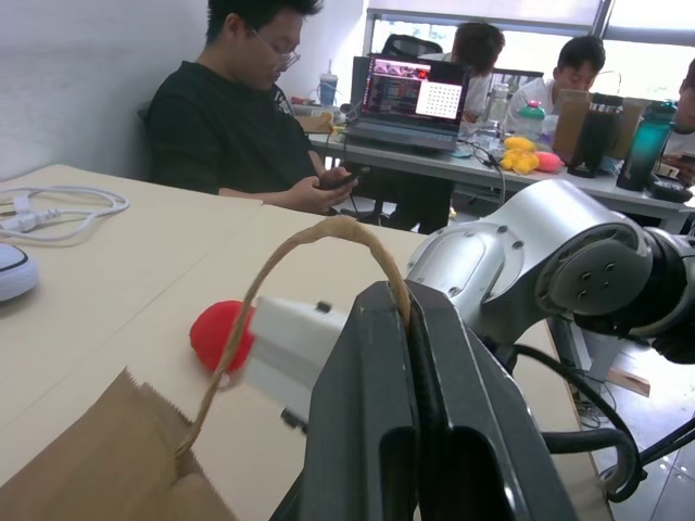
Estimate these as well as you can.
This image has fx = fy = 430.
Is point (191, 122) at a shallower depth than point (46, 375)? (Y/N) N.
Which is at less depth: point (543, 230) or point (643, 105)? Point (543, 230).
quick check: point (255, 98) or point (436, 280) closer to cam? Point (436, 280).
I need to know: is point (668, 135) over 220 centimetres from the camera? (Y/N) N.
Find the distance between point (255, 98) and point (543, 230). 94.1 centimetres.
